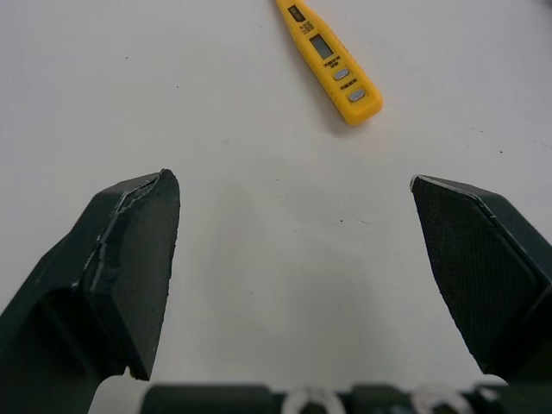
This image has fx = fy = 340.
Prompt: Give me the range from the camera to the yellow tester pen.
Response: about 17.2 cm

